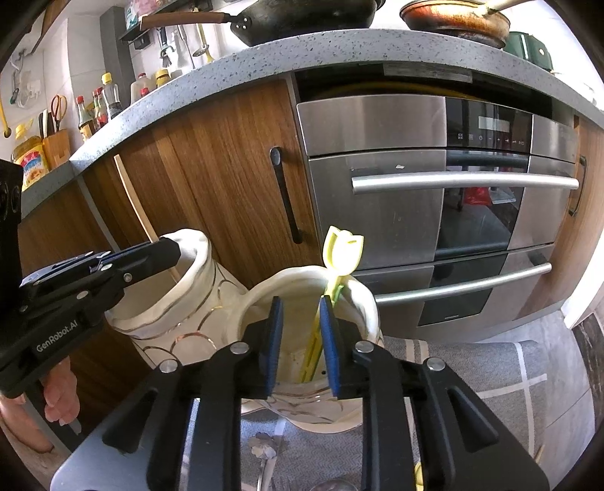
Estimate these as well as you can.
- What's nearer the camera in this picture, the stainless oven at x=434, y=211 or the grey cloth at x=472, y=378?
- The grey cloth.
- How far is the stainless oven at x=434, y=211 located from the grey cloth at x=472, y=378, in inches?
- Approximately 9.9 in.
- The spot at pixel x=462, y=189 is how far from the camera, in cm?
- Approximately 28.6 cm.
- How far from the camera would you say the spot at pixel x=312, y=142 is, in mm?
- Approximately 277 mm.
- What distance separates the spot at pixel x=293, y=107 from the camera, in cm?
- Approximately 25.4 cm.
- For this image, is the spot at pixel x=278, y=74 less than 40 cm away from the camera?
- Yes.
